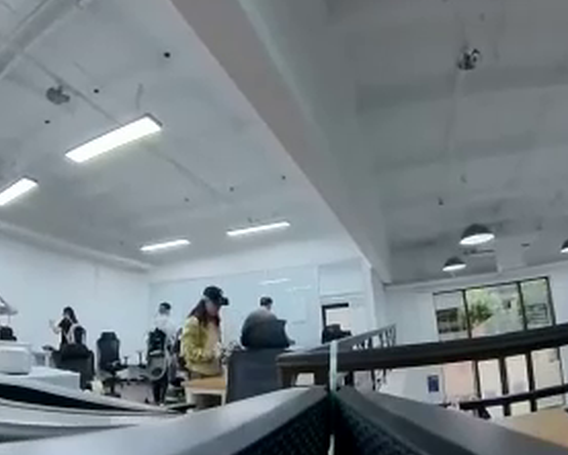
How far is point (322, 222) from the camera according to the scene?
625.1cm

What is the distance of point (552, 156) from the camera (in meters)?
4.03

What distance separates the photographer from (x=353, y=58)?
2942mm

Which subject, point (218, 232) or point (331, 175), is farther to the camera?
point (218, 232)

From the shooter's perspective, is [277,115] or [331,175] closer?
[277,115]

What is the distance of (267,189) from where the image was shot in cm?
570.9

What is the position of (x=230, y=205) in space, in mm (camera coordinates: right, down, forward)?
(-1077, -436, 6318)

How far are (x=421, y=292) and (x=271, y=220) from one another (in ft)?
12.16

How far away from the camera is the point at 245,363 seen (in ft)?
5.82

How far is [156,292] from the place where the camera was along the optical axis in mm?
6831

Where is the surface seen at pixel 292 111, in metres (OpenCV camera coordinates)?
(0.033, -0.607, 1.589)

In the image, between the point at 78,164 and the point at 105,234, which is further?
the point at 105,234

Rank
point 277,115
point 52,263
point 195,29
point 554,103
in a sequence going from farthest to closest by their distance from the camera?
1. point 52,263
2. point 554,103
3. point 277,115
4. point 195,29

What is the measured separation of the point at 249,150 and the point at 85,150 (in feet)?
7.41

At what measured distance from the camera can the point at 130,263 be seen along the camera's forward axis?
692.6cm

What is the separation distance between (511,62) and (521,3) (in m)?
0.79

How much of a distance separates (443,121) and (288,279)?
3984mm

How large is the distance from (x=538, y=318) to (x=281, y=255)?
580.0 centimetres

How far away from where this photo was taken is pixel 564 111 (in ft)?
10.12

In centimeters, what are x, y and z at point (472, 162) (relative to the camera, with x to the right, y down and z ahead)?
(305.4, -111.3, 446.2)

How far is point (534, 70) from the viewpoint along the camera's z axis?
2.65 meters

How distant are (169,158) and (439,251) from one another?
5.85 m

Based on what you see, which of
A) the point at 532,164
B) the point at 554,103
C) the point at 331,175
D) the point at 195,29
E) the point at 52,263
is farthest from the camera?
the point at 52,263
